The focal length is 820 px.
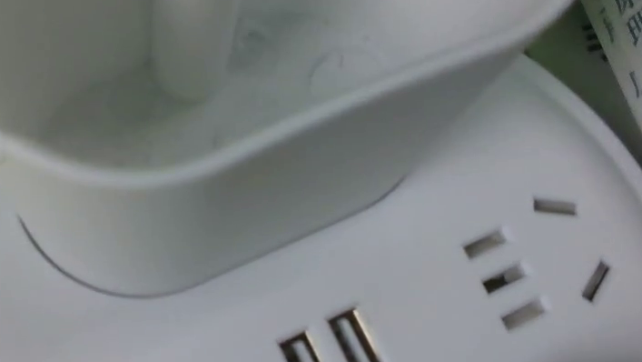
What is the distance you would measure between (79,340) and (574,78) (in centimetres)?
10.8

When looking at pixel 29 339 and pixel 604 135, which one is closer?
pixel 29 339

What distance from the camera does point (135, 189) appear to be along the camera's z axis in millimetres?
69

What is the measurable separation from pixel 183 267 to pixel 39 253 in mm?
27

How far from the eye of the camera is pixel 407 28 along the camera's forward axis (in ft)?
0.43

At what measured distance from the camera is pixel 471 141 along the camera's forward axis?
140 millimetres

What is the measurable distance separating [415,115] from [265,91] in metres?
0.05

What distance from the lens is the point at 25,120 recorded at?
4.45 inches

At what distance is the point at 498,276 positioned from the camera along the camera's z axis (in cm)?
13.3

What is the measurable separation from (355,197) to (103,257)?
0.04 m

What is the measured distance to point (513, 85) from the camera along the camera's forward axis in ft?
0.48

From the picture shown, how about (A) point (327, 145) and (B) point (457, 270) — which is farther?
(B) point (457, 270)

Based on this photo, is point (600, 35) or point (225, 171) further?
point (600, 35)

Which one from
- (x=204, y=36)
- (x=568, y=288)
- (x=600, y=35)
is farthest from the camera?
(x=600, y=35)

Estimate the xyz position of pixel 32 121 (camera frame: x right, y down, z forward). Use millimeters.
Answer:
(-41, -9, 117)

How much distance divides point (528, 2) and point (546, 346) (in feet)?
0.20

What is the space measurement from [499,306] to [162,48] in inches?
2.59

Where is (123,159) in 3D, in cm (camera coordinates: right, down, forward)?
(-3.1, -0.3, 12.8)

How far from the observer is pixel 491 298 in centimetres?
13.2

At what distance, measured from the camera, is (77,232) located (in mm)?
87

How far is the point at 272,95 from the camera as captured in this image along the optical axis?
0.448 feet

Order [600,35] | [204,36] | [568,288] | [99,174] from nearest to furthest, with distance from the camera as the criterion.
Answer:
[99,174], [204,36], [568,288], [600,35]

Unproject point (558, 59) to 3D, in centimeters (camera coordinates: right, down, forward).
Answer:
(4.7, -2.4, 17.0)
